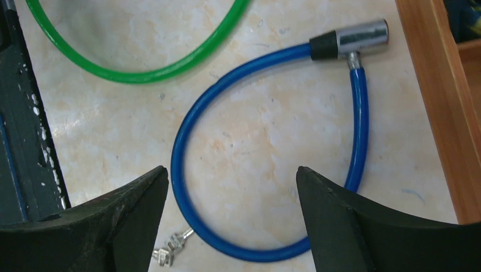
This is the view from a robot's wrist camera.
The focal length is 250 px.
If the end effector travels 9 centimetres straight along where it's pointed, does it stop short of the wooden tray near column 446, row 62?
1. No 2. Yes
1
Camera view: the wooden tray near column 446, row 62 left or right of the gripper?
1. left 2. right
2
